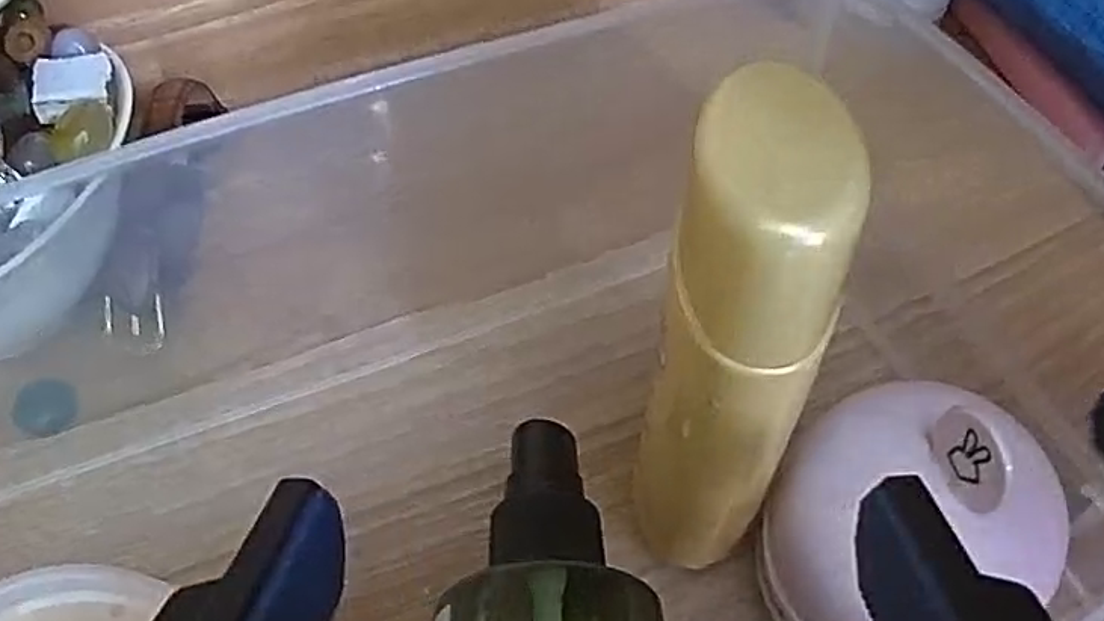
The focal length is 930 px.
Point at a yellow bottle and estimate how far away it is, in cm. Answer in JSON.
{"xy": [775, 197], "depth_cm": 11.6}
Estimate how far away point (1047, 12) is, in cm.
28.4
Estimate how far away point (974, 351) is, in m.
0.231
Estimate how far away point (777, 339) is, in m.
0.125
